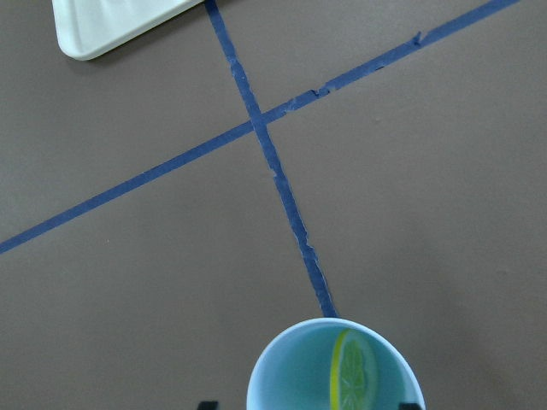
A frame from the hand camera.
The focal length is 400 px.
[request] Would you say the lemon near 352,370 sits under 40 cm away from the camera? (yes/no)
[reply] yes
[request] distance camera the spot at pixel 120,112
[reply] approx. 35.1 cm
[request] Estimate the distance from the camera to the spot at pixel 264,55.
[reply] approx. 32.1 cm
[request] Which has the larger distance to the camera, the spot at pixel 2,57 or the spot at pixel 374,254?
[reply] the spot at pixel 2,57
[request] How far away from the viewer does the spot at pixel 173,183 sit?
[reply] approx. 32.0 cm
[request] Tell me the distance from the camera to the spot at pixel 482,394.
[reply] approx. 22.9 cm
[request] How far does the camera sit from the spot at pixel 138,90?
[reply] approx. 35.1 cm
